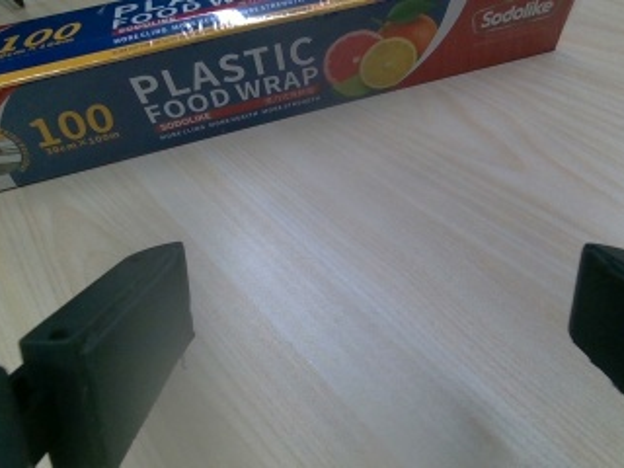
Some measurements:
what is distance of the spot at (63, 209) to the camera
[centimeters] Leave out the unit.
20.7
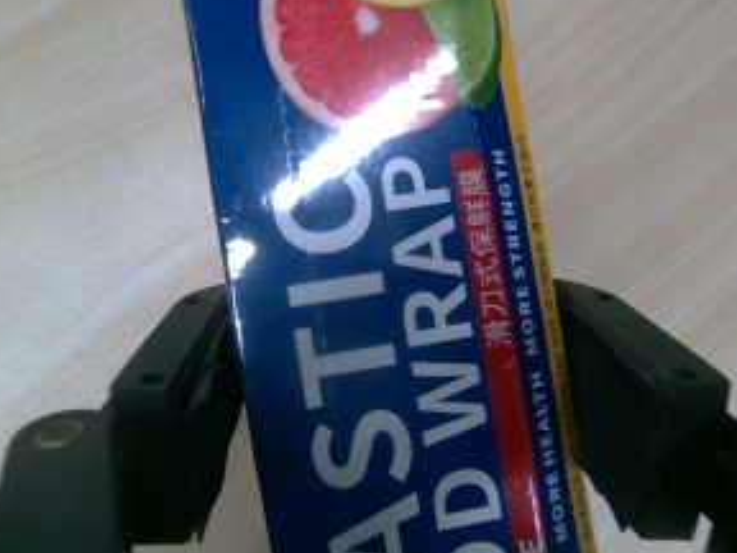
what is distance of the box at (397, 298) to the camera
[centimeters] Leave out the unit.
7.2
